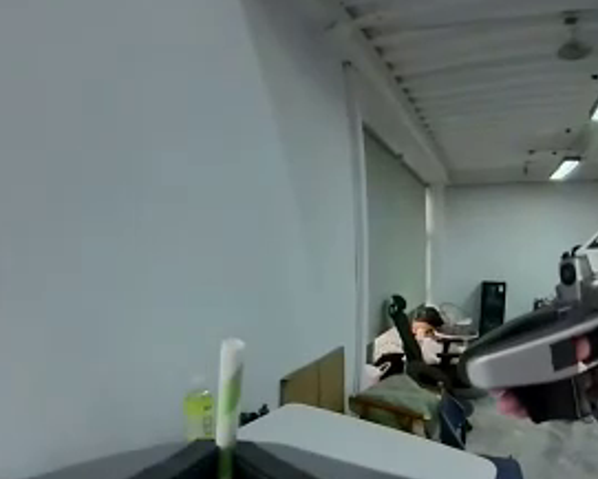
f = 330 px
Distance of the spot at pixel (230, 153) from the lens?
1: 3.4 ft 2: 1.9 ft
=> 1
What's the distance from my viewpoint to the spot at pixel (34, 96)?
1: 5.4 ft 2: 3.0 ft 3: 9.8 ft 4: 1.7 ft
=> 4
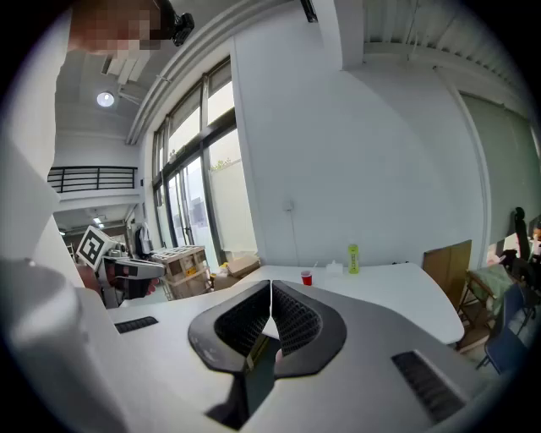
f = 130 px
Distance of the spot at pixel (259, 219) from the lens?
1: 5.9 ft 2: 2.3 ft 3: 1.5 ft 4: 3.7 ft
=> 4
What's the distance from my viewpoint to the spot at pixel (379, 148)?
1: 3.7 ft 2: 1.3 ft 3: 6.3 ft 4: 2.2 ft
=> 4
